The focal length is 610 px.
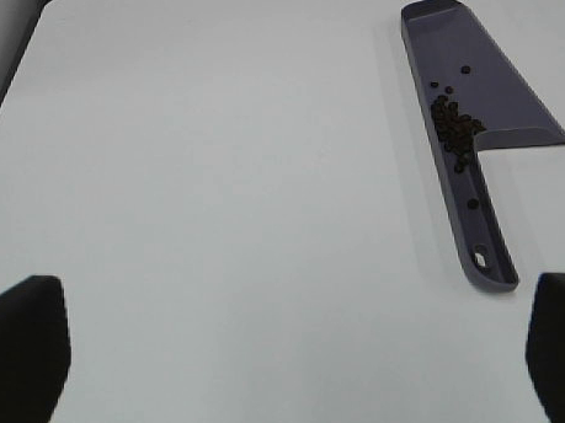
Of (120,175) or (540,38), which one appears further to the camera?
(540,38)

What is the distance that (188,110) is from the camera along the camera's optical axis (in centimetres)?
55.0

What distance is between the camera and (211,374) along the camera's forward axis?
0.395 m

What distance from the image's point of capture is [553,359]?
0.114 m

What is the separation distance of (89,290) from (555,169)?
370 mm

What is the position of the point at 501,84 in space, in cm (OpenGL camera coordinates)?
(20.6, 11.9, -55.9)

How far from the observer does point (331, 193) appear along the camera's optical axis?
0.481 meters

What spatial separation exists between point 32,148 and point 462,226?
14.26 inches

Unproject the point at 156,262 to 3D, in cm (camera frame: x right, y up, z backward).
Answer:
(-9.1, -3.7, -44.9)

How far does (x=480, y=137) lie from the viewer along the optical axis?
497 mm

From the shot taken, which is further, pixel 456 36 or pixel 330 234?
pixel 456 36

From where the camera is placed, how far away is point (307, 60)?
0.586 meters

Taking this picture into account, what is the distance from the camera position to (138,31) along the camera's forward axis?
628mm

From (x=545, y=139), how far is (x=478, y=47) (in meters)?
0.137

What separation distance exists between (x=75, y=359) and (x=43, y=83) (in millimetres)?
296

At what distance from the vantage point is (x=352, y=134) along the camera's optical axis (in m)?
0.520

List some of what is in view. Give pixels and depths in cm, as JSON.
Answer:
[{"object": "dustpan", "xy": [488, 98], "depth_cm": 54.7}]
